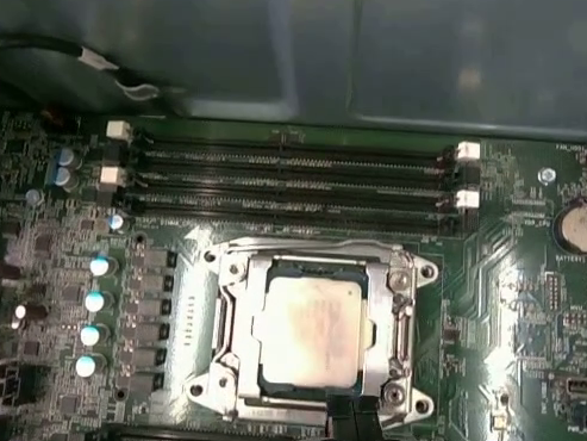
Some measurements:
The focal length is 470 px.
In this image, the depth of the spot at pixel (166, 85) is roughly 20.4 centimeters.
In this image, the depth of the socket at (243, 364) is roughly 19.2 centimeters.
The grey metal cover at (391, 303) and the coin battery at (581, 229) are 8.8 centimeters apart.
The coin battery at (581, 229) appears at a camera distance of 19.3 centimeters.
The grey metal cover at (391, 303) has a depth from the camera of 19.2 centimeters.
Measured from the camera, the chip at (311, 325) is 19.1 centimeters away.
